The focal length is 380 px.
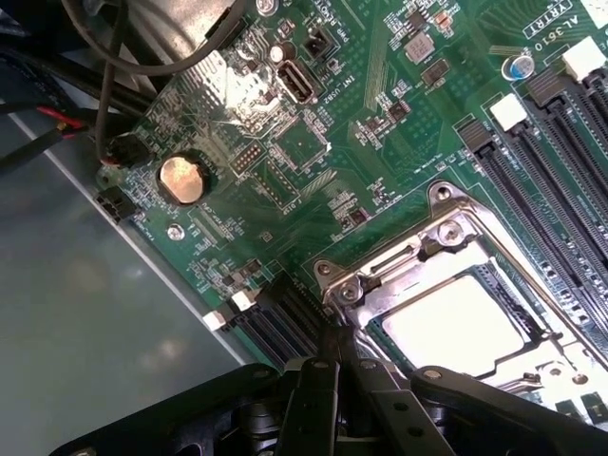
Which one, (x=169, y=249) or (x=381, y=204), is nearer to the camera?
(x=381, y=204)

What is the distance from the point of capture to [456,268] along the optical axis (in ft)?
0.440

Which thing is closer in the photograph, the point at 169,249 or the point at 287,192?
the point at 287,192

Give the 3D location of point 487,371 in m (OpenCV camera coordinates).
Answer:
(0.074, 0.056, 0.148)

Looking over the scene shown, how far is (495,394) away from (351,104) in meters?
0.097

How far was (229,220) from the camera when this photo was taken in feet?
0.527

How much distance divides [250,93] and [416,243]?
0.268 feet

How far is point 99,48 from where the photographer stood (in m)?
0.102

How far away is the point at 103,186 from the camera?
17.1cm

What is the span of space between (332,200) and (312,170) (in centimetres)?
1.4

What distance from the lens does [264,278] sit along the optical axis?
0.551 ft

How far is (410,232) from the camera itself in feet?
0.457

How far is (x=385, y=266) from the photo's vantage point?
14.2 cm

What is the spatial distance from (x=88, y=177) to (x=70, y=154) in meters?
0.013

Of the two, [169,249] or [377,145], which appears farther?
[169,249]

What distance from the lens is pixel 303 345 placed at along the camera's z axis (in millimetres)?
171

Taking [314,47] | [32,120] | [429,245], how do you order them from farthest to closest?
[32,120] > [429,245] > [314,47]

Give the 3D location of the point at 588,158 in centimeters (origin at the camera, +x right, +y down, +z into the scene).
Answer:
(8.6, -2.2, 11.2)

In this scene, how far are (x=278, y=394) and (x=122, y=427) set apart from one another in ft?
0.128

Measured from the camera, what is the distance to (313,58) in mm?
115

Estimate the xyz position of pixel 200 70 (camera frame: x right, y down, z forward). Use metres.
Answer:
(-0.038, -0.060, 0.138)

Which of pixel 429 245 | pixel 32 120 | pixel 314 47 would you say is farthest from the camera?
pixel 32 120

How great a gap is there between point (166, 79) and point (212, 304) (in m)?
0.104
